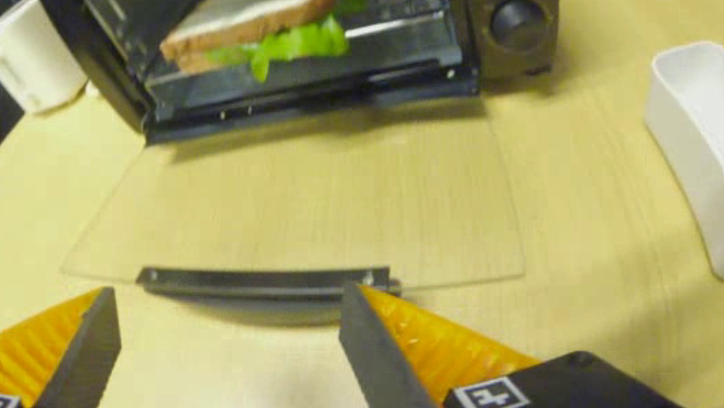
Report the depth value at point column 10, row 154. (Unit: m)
Maybe 0.439 metres.
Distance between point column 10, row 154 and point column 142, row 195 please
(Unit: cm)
Looks like 29.3 centimetres.
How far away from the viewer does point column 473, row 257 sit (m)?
About 0.250 metres from the camera.
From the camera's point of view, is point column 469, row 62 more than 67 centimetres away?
Nope
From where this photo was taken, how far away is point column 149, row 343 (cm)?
Around 25.8 centimetres.
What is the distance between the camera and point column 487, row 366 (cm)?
Point column 487, row 366 sits about 10.6 centimetres away.
